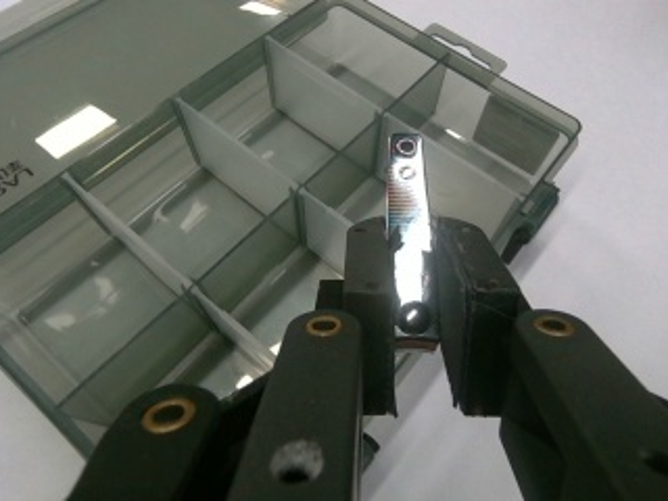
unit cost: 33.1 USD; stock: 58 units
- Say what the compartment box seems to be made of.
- It seems to be made of clear, grey-green tinted plastic.
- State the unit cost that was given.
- 33.1 USD
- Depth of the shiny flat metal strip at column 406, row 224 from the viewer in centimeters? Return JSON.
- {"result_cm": 10.5}
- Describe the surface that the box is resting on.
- It is resting on a plain white surface.
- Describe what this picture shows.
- A black robotic gripper holds a shiny metal nail clipper over an open, empty, clear plastic box divided into compartments.
